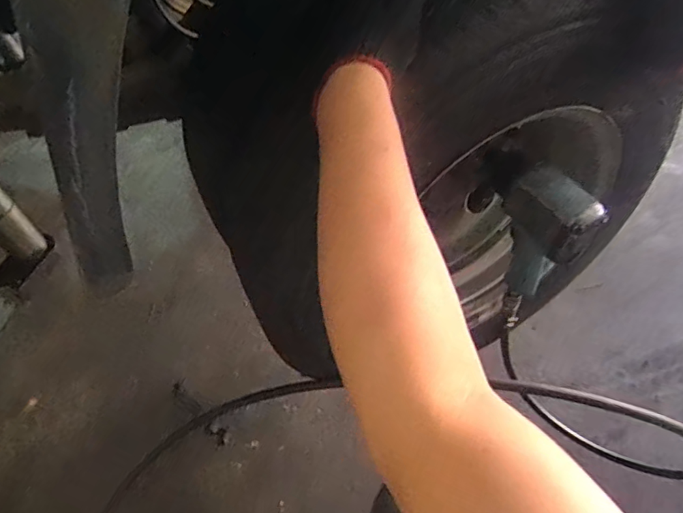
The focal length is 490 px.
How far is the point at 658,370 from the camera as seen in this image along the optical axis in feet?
3.311

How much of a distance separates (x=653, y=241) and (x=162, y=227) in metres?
1.316

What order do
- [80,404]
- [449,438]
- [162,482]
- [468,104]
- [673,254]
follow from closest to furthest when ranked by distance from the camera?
[449,438], [468,104], [162,482], [80,404], [673,254]

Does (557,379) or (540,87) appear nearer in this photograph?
(540,87)

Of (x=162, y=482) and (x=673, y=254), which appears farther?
(x=673, y=254)

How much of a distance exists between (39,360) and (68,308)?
126 mm

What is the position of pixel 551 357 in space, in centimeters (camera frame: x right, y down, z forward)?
(44.7, 21.5, 103.8)

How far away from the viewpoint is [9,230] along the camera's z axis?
0.788 m

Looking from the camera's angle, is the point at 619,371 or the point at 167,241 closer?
the point at 619,371

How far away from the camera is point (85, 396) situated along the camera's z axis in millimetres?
1093

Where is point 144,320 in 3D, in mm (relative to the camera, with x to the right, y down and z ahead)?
(-473, 155, 1174)

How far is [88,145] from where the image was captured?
11.66 inches

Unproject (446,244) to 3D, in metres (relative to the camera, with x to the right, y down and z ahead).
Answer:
(0.179, -0.020, 0.835)

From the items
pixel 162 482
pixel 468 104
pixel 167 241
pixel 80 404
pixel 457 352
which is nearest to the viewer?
pixel 457 352

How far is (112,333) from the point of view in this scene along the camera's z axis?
3.769 ft

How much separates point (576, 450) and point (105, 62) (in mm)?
957

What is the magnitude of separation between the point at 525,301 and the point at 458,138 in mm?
385

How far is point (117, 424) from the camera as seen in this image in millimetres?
1091

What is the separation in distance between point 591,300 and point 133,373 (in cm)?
107.1

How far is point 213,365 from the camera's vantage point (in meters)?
1.140

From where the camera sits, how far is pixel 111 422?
1.088 m

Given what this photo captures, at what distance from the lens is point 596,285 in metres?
1.134

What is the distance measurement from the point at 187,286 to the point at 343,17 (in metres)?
0.723
